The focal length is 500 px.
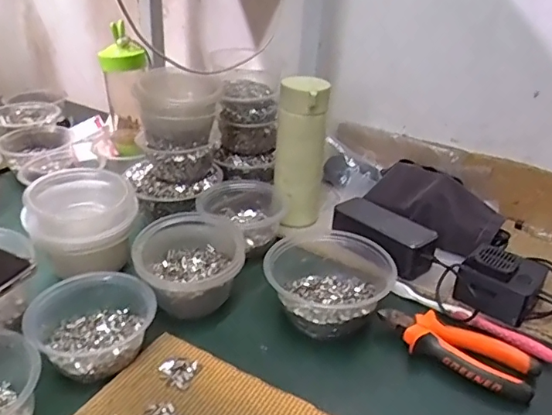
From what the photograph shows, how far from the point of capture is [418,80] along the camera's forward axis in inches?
29.95

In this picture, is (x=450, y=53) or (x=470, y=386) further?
(x=450, y=53)

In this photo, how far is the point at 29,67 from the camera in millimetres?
1280

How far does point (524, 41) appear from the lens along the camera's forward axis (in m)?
0.57

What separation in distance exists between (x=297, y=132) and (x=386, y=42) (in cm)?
25.1

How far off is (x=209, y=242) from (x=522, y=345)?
34.8cm

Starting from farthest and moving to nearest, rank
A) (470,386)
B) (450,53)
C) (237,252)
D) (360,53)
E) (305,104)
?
(360,53), (450,53), (305,104), (237,252), (470,386)

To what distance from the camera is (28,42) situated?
1.25 meters

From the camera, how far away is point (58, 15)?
1139 mm

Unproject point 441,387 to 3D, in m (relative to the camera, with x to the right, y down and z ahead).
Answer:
(0.159, 0.174, 0.483)

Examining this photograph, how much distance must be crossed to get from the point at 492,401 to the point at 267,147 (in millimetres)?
446

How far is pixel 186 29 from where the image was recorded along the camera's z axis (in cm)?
93.5

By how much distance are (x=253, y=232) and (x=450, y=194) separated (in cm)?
26.0

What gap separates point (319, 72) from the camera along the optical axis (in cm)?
73.0

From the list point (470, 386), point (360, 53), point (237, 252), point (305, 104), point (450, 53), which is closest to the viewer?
point (470, 386)

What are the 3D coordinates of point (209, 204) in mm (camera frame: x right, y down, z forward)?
(-89, -4, 665)

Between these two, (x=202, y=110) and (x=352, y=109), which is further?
(x=352, y=109)

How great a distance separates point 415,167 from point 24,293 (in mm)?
520

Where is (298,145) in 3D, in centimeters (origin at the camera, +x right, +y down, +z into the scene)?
(2.9, -8.0, 64.3)

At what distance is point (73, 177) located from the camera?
60.0 cm

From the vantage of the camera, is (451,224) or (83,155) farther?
(83,155)

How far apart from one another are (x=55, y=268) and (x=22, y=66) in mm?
948

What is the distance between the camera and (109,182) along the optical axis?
0.60 m
